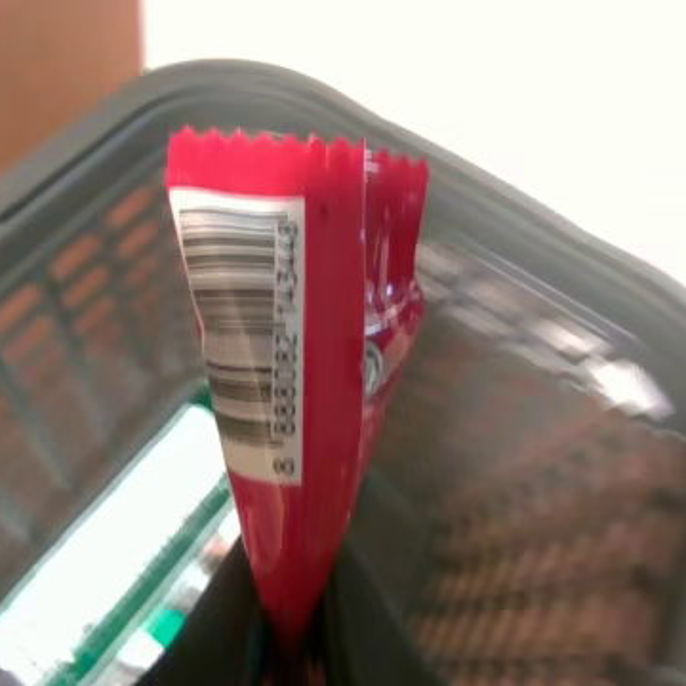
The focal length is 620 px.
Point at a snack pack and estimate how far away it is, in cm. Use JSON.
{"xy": [300, 210], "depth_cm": 6.5}
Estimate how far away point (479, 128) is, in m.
0.440
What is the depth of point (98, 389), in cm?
35.3
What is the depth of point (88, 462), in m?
0.393
